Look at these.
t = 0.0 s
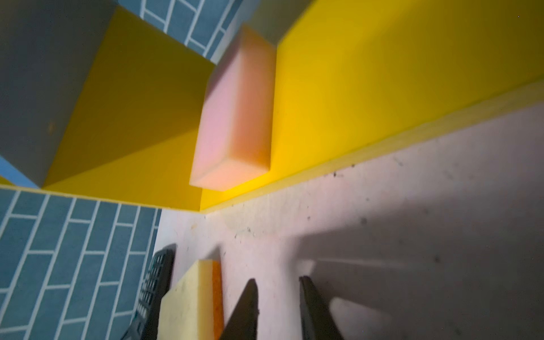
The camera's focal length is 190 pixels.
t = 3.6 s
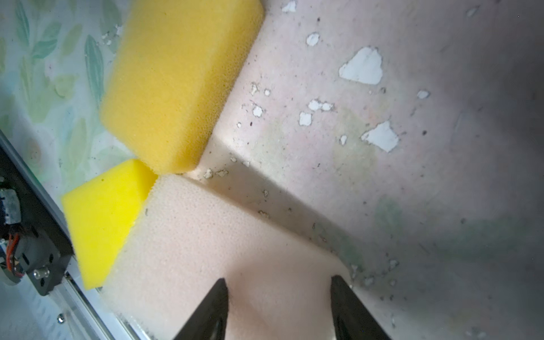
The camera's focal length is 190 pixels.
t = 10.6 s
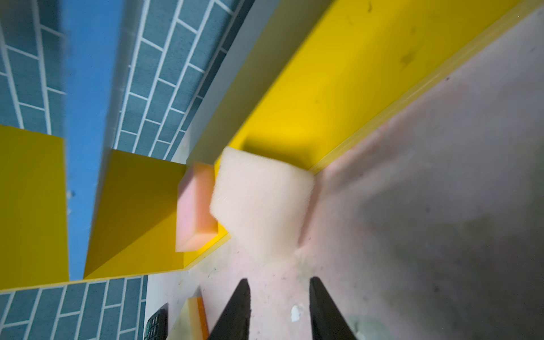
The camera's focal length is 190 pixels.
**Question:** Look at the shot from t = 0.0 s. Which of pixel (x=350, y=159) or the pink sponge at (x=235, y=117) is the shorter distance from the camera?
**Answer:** pixel (x=350, y=159)

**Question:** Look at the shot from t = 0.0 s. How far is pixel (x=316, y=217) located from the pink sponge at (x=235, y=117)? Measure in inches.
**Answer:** 2.7

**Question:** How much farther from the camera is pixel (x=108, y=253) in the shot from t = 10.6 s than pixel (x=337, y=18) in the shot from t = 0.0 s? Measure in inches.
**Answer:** 6.4

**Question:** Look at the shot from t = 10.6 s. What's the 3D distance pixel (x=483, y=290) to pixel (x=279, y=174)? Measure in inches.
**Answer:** 4.5

